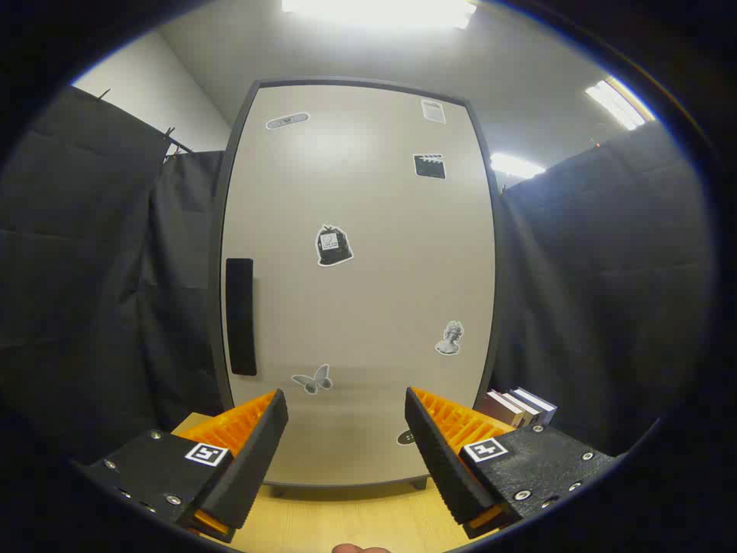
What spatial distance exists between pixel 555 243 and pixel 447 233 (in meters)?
0.75

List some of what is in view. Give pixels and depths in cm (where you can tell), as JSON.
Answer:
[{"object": "wooden table", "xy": [348, 522]}, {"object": "dark handle", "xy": [240, 316], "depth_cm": 25.2}, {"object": "cabinet door", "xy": [357, 293], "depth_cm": 29.0}]

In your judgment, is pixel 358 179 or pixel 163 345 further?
pixel 163 345

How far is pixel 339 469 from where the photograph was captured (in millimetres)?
288

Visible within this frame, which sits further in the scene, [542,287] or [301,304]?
[542,287]

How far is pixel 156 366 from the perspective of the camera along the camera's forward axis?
2.641 ft

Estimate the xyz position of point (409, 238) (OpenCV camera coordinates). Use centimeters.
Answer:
(5.0, -5.3, 29.8)

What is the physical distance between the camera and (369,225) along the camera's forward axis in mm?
291

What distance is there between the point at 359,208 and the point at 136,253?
127.2 cm

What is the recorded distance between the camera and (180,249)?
0.95m

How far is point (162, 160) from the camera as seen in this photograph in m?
0.98

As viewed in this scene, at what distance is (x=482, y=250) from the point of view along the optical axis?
1.026 feet

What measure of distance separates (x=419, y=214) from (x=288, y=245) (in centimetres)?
16.4

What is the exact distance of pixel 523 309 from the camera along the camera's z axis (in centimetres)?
85.7

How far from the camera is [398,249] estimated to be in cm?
29.6

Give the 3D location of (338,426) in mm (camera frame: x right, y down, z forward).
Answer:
(-38, 236, 286)

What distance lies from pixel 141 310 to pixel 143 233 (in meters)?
0.47
